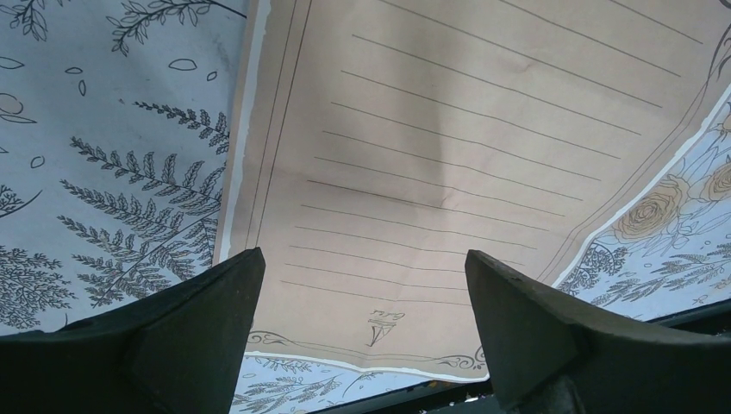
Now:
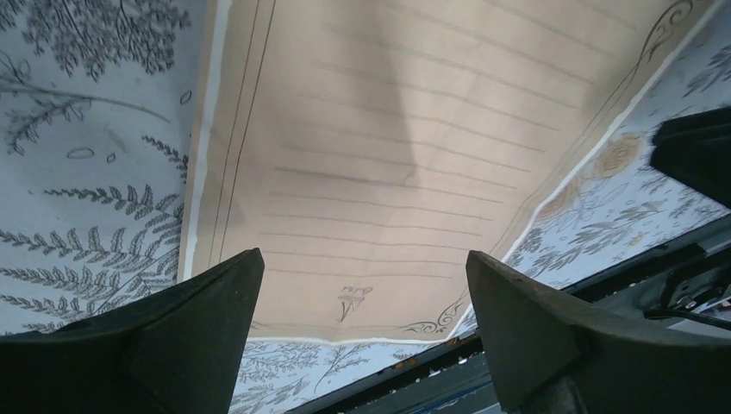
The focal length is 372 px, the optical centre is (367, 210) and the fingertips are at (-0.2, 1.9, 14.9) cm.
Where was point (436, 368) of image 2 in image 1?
[474, 394]
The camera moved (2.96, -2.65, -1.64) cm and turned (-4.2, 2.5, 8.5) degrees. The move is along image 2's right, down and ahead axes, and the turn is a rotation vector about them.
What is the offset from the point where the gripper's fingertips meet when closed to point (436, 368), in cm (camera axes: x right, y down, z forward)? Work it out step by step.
Same point in image 1: (474, 394)
Lens distortion: small
With the camera's turn undone = (474, 394) rotated by (4.2, -2.5, -8.5) degrees = (476, 344)
Disparity in x = 476 - 436 = 40 px
Pixels from centre = 476 - 367 = 109 px
Depth = (focal length * move right - pixels from centre * move ahead) / disparity = (372 * 2.96 - 109 * (-1.64)) / 40 = (1101.12 - (-178.76)) / 40 = 1279.88 / 40 = 32.0 cm
Right of the camera = (x - centre x) * depth / focal length = (436 - 367) * 32.0 / 372 = 5.9 cm
Down from the camera = (y - centre y) * depth / focal length = (368 - 210) * 32.0 / 372 = 13.6 cm
Offset = (right, down, depth) - fingertips = (5.9, 13.6, 32.0) - (-0.2, 1.9, 14.9) = (6.1, 11.7, 17.1) cm
If I closed now, would that point be between the fingertips? no
